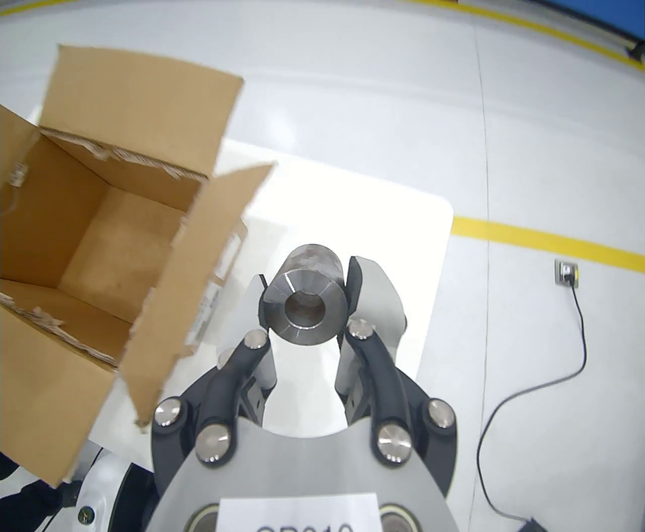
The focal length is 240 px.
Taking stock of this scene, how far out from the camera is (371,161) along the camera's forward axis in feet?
3.646

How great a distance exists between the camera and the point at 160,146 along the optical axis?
29.3 centimetres

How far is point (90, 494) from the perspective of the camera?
20.74 inches

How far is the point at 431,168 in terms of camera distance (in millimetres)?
1096

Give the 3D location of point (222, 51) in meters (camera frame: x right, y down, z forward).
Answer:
(-0.499, -1.279, 1.331)

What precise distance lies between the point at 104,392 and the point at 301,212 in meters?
0.356

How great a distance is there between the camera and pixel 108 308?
41.9cm

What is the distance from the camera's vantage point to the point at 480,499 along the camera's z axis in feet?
2.529

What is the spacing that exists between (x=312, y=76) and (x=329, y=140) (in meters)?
0.454

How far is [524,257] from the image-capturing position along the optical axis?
980mm

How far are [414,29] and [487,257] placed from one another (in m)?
1.469

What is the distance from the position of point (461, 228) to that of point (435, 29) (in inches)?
53.31

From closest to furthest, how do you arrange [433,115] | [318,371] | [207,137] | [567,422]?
[207,137], [318,371], [567,422], [433,115]

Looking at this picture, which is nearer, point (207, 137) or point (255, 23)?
point (207, 137)

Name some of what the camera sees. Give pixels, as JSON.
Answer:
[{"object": "steel cylinder", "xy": [307, 308]}]

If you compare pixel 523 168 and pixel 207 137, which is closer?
pixel 207 137

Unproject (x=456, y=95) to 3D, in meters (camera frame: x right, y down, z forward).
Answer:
(0.791, -0.933, 1.203)

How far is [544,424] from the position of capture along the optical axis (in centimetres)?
81.8
